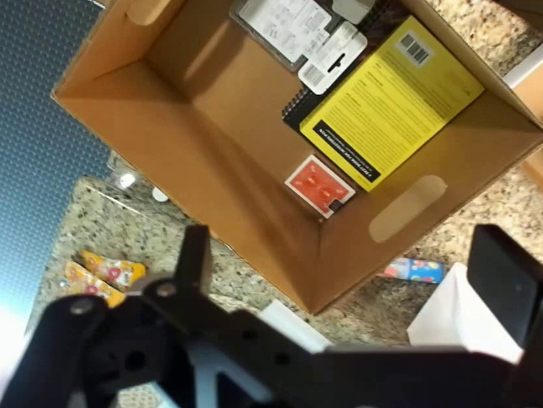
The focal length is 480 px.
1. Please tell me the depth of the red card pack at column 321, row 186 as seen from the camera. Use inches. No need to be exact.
30
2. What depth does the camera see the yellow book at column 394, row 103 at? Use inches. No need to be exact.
26
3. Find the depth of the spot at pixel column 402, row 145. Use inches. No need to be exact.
27
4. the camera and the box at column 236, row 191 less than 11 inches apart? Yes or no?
no
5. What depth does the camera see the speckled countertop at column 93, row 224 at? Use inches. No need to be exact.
29
